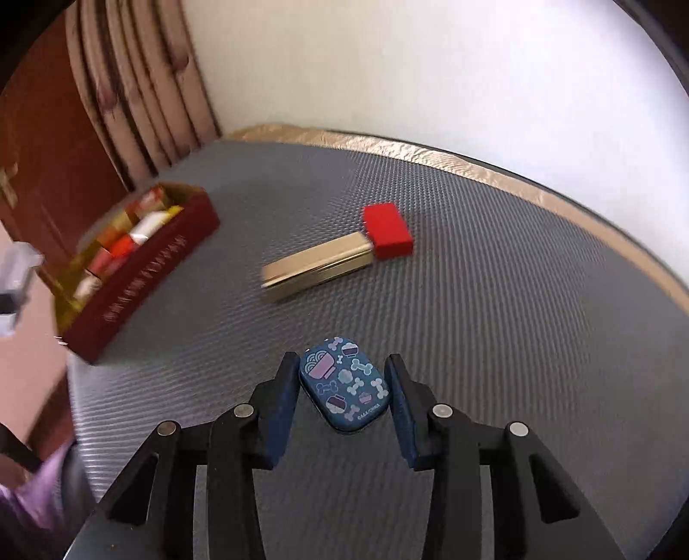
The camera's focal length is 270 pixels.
Prompt: Is the distance from the camera to the point at (x=129, y=389) smaller than the distance from the camera to the point at (x=542, y=211)?
Response: Yes.

Prompt: Which is nearer to the camera, would you say: the point at (x=377, y=124) or the point at (x=448, y=293)?
Response: The point at (x=448, y=293).

Prompt: What's the camera depth reading for the point at (x=174, y=225)?
Response: 228 mm.

Prompt: Please report the distance between the lens and the point at (x=553, y=251).
Response: 191 mm.

Prompt: how far away is the point at (x=448, y=293) from the point at (x=377, y=124)
Response: 384 mm.

Prompt: Estimate depth: the point at (x=138, y=334).
Response: 197 mm.

Prompt: How far is it from the point at (x=542, y=211) over to the point at (x=129, y=389)?
Response: 454 mm.

